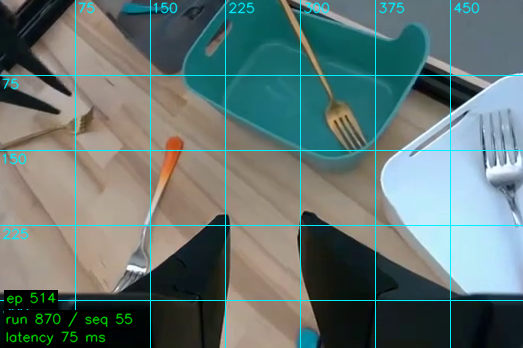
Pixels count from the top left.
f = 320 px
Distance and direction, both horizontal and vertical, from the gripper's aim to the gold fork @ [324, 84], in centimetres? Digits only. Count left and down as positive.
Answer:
(-7.9, -2.2)
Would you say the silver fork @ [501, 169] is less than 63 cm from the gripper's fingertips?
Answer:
Yes.
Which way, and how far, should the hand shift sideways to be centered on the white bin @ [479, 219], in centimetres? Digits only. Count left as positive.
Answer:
-19.2
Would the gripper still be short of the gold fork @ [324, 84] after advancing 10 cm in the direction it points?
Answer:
Yes.
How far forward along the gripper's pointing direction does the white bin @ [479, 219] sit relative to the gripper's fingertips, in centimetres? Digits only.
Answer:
14.2
